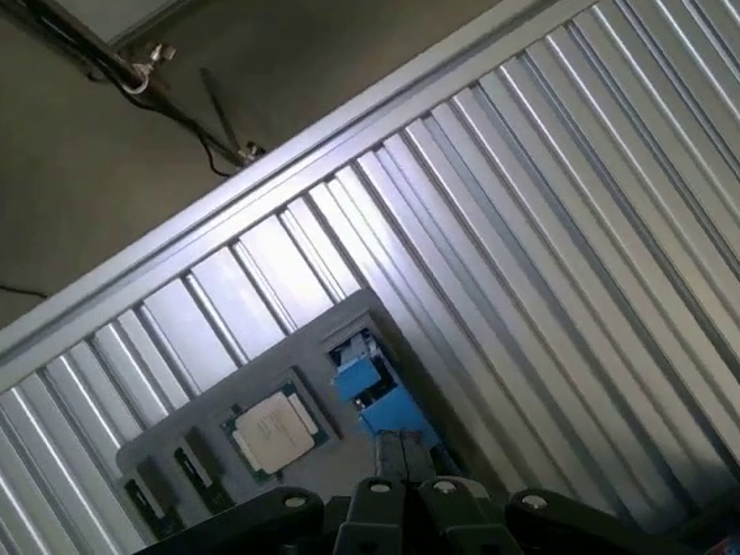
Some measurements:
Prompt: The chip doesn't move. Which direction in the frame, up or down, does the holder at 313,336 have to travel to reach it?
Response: Down.

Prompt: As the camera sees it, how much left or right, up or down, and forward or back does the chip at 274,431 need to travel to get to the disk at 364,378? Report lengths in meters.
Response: Right 0.056 meters, then up 0.070 meters, then back 0.139 meters.

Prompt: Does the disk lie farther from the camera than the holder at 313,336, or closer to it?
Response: Closer.

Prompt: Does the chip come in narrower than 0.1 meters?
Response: Yes.

